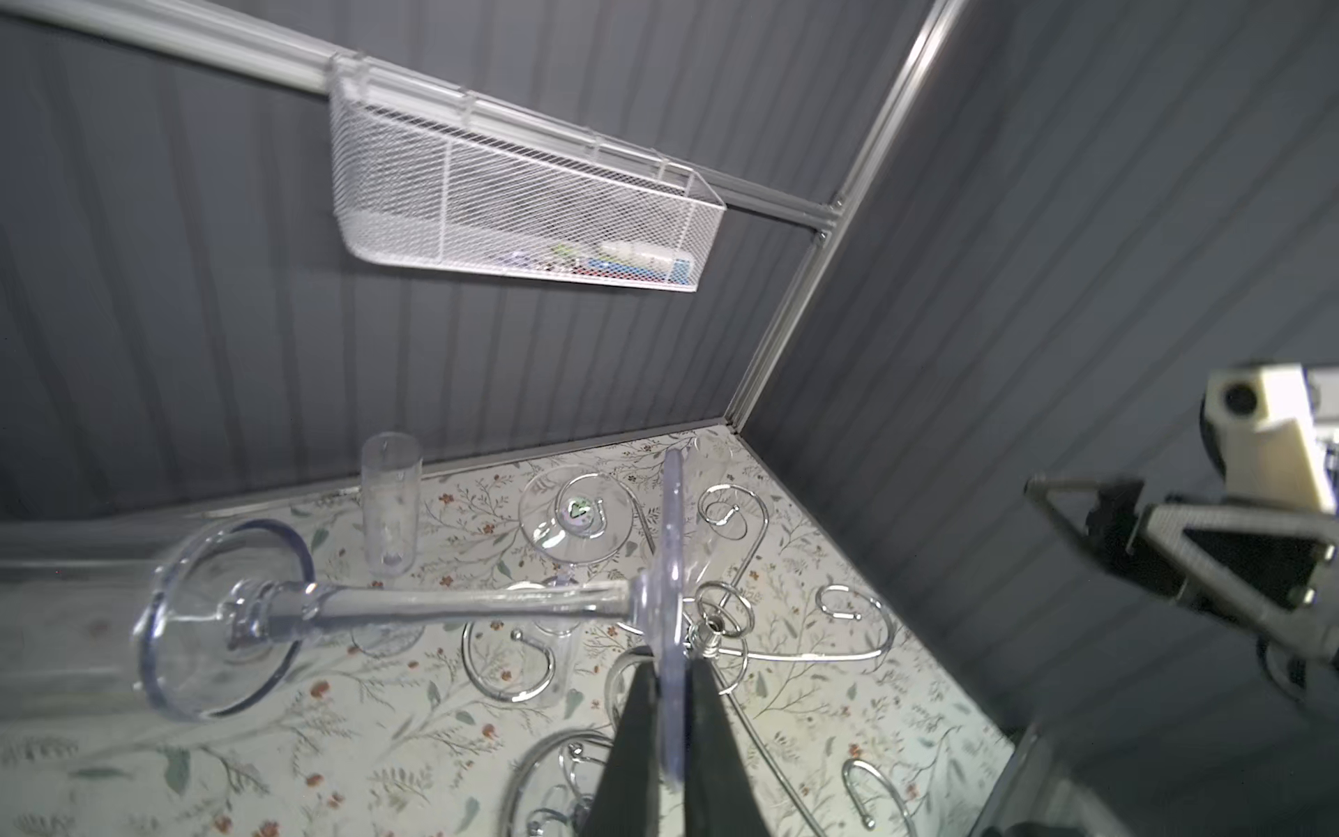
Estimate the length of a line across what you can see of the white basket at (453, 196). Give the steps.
Actual span ≈ 17.5 cm
Edge pixels: (483, 273), (534, 114)
Apparent span = √((534 - 483)² + (273 - 114)²) = 167 px
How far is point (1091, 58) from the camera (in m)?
0.605
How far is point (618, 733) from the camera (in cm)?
7.2
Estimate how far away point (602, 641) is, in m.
0.596
